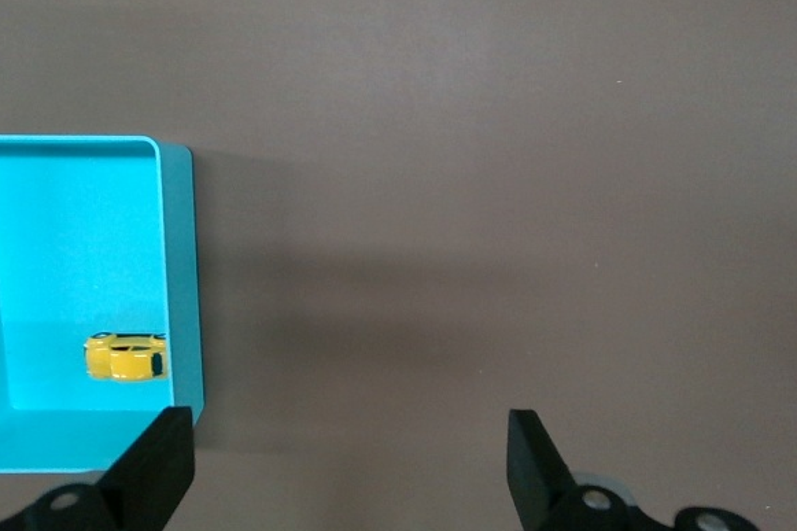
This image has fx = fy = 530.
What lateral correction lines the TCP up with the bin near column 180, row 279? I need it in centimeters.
19.4 left
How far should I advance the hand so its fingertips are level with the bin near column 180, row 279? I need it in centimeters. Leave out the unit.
35.6
